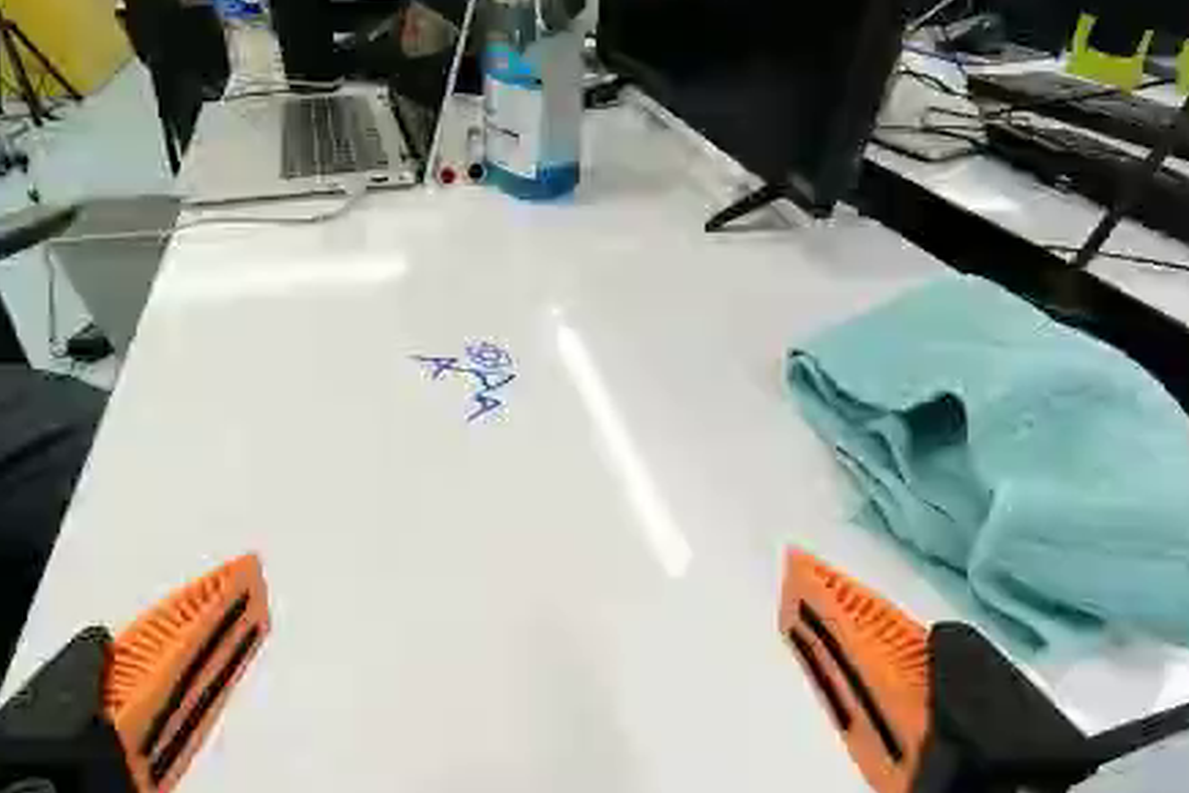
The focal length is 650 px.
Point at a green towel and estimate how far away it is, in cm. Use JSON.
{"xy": [1012, 449], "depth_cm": 27.2}
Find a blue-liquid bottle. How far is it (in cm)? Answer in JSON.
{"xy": [531, 31], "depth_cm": 53.4}
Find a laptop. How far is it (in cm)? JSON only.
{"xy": [282, 143], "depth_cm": 68.5}
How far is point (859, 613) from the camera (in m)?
0.144
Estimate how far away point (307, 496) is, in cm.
31.7
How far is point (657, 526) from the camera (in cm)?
30.2
